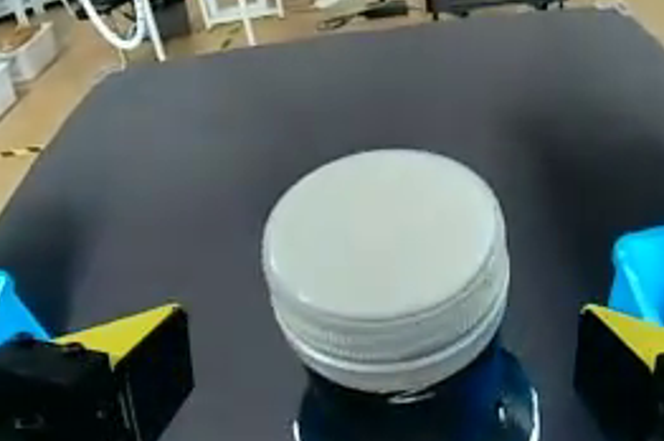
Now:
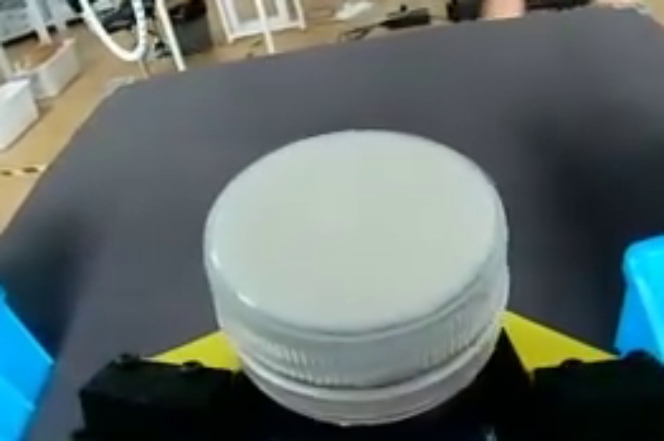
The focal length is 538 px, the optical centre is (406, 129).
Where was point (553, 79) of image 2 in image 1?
[540, 78]
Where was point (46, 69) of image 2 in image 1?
[24, 52]
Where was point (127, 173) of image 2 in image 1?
[123, 161]
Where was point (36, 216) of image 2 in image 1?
[32, 204]
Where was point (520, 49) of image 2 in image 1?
[507, 50]
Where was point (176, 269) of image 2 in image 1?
[178, 257]
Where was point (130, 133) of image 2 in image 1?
[123, 121]
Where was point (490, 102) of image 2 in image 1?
[479, 99]
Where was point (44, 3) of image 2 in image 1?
out of view
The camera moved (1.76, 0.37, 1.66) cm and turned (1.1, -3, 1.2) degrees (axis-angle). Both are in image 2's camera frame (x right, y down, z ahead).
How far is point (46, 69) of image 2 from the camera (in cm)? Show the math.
Same point in image 1: (24, 52)
Lens distortion: too large to triangulate
Depth by eye ~ 258.3 cm
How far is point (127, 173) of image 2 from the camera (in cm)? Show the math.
Same point in image 1: (123, 161)
Lens distortion: too large to triangulate
Depth by eye ~ 45.3 cm
